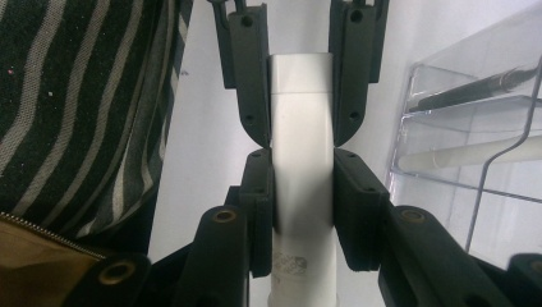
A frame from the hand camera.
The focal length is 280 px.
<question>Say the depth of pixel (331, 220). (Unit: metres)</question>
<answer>0.079 metres</answer>
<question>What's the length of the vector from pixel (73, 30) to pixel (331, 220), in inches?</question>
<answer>7.6 inches</answer>
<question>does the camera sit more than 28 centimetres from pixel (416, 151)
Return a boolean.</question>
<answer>false</answer>
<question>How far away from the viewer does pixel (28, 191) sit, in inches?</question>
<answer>7.0 inches</answer>
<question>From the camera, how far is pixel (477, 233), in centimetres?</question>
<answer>22.0 centimetres</answer>
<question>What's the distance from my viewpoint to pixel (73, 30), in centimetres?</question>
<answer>17.1 centimetres</answer>
